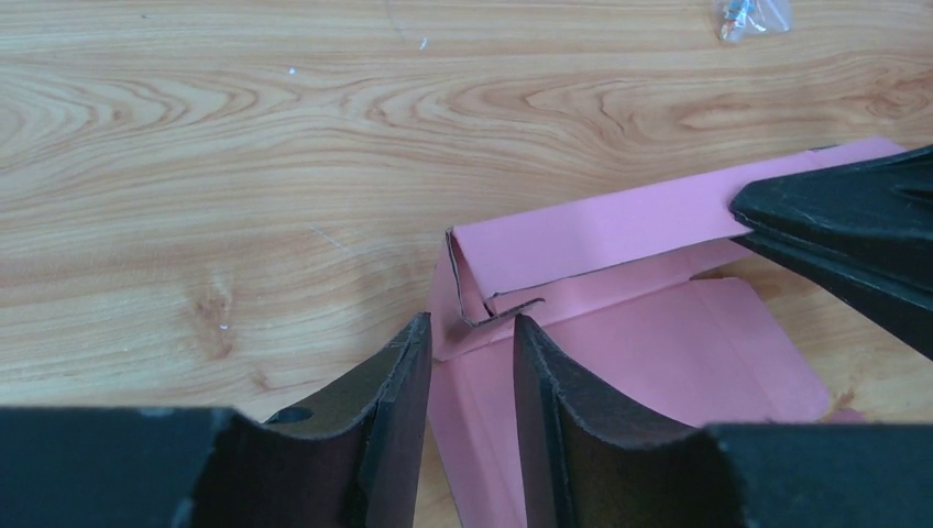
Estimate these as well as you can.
Input: The half-open paper box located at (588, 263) on the left side of the tool? True or false?
Output: False.
